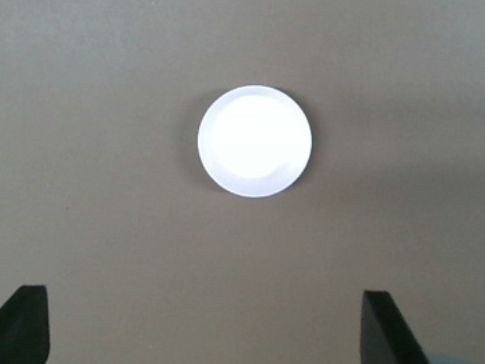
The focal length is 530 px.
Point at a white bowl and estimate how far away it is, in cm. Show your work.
Location: (254, 140)
Edges: (197, 141), (312, 141)
Size in pixels = 312 - 197 = 115 px
True size ≈ 12.8 cm
Distance from the camera = focal length · true size / size in pixels = 530 · 12.8 / 115 = 59.0 cm
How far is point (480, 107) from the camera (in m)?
0.593
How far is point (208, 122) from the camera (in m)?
0.599
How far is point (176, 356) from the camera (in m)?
0.634
